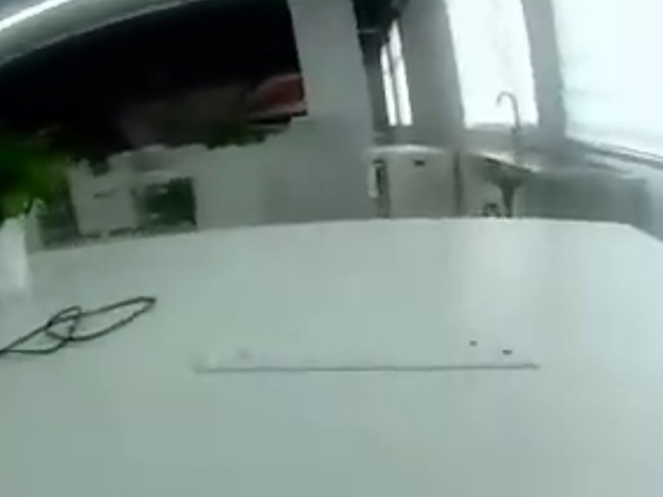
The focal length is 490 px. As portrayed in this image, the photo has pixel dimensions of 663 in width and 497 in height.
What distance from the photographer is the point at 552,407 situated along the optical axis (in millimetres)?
322

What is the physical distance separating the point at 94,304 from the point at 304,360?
34.1cm

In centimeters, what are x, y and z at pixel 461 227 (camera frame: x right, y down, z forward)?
(23.9, -4.6, 89.0)

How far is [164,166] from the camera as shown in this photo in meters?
4.221

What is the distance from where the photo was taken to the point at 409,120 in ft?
16.999

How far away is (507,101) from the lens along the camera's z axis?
251.6 cm

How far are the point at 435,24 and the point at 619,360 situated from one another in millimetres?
4094

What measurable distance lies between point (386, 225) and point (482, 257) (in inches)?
10.40

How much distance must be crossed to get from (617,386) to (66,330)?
22.41 inches

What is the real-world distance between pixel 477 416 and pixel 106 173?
472.8cm

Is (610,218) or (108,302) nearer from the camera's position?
(108,302)

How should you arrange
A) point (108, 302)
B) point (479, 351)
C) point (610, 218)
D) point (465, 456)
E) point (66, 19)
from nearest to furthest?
point (465, 456)
point (479, 351)
point (108, 302)
point (610, 218)
point (66, 19)

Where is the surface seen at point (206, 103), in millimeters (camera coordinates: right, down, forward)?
(-1191, -1529, 4856)

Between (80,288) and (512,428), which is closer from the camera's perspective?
(512,428)

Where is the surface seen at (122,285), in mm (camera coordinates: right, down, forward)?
(-297, 48, 663)

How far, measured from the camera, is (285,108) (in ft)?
16.443

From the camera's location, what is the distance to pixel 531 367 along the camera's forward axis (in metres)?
0.379

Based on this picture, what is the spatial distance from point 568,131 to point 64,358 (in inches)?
81.69

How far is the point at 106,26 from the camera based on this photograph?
4.415 metres

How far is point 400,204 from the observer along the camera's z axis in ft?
9.508

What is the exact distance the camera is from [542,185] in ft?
5.228

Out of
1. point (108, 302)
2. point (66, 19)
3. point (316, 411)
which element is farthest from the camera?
point (66, 19)

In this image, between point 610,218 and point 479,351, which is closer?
point 479,351
